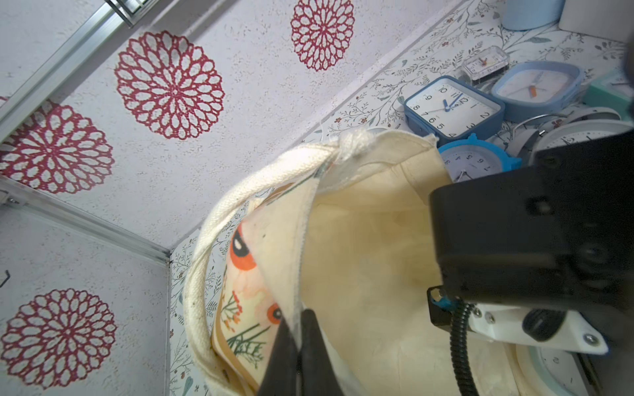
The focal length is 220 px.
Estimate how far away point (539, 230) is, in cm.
8.5
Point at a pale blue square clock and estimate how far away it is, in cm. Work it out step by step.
Pixel: (450, 110)
Endpoints: (412, 95), (493, 134)
Apparent size = √((493 - 412)² + (134 - 95)²) = 90 px
Real size ≈ 15.7 cm
Depth = focal length × real size / apparent size = 220 × 15.7 / 90 = 38.4 cm
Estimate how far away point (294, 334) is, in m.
0.076
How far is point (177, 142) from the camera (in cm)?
53.1
